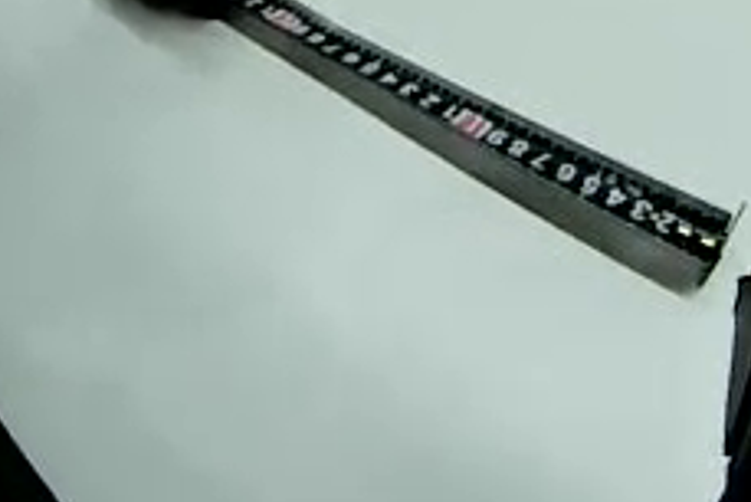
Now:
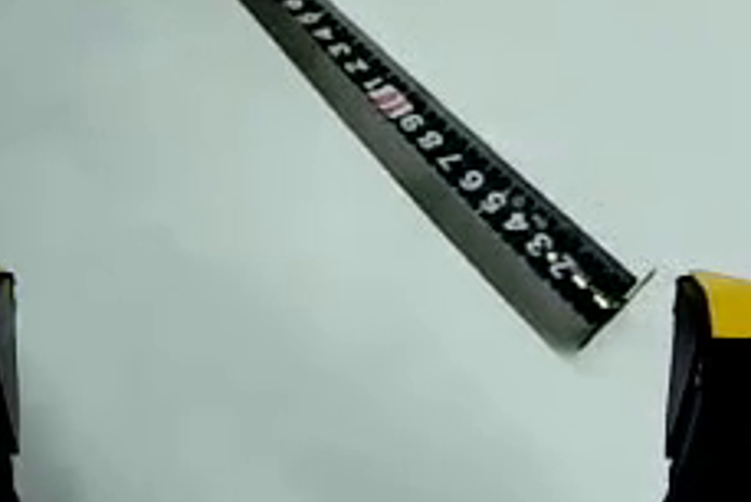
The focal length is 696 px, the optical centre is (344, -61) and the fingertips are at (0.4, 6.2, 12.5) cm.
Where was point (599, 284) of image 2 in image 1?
[703, 227]
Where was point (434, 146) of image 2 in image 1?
[523, 151]
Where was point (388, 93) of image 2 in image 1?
[467, 117]
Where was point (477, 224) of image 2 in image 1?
[581, 207]
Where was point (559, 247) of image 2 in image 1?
[658, 207]
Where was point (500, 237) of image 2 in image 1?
[606, 212]
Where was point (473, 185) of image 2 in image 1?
[568, 175]
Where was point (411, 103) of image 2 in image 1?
[490, 121]
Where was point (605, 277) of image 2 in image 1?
[705, 220]
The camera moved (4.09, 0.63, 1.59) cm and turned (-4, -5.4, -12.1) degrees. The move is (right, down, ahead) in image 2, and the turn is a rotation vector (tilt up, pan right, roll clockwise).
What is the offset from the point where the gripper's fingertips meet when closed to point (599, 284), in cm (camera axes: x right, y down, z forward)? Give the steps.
Same point in image 1: (703, 227)
Lens distortion: too large to triangulate
Depth ≈ 17.5 cm
Right of the camera ≈ 7.4 cm
Down from the camera ≈ 10.0 cm
Offset = (right, down, depth) − fingertips = (7.4, 10.0, 17.5) − (0.4, 6.2, 12.5) = (7.0, 3.8, 5.0) cm
Would closing now pinch that exact spot? no
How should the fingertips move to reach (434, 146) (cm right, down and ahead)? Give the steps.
Same point in image 1: (523, 151)
Lens distortion: large, but it has little effect on this depth
Corrected for the turn = (523, 151) rotated by (4, 5.4, 12.1) degrees = (546, 144)
Disparity in x = 546 − 434 = 112 px
Pixels from centre = 546 − 344 = 202 px
Depth = (focal length × move right − pixels from centre × move ahead) / disparity = (696 × 4.09 − 202 × 1.59) / 112 = (2846.64 − 321.18) / 112 = 2525.46 / 112 = 22.5 cm
Right of the camera ≈ 3.0 cm
Down from the camera ≈ 7.0 cm
Offset = (right, down, depth) − fingertips = (3.0, 7.0, 22.5) − (0.4, 6.2, 12.5) = (2.6, 0.8, 10.0) cm
Would closing now pinch that exact spot? no
